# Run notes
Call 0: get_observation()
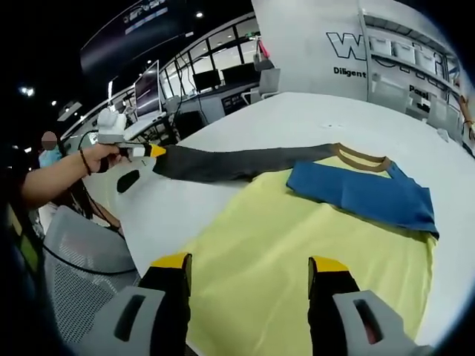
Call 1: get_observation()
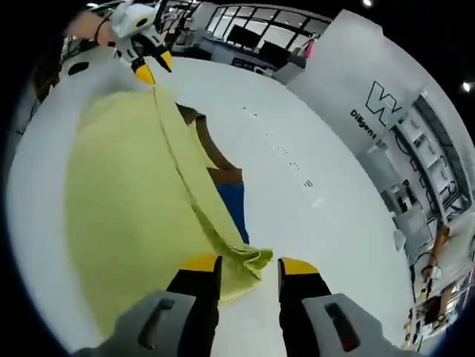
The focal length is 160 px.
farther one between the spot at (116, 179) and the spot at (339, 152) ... The spot at (339, 152)
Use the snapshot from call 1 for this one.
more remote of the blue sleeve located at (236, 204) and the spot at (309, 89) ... The spot at (309, 89)
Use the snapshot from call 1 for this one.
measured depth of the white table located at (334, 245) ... 22.2 centimetres
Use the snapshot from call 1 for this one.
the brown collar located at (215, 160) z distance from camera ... 20.2 centimetres
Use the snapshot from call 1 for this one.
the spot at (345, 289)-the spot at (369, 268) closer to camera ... The spot at (345, 289)
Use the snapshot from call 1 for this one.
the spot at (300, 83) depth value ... 210.4 centimetres
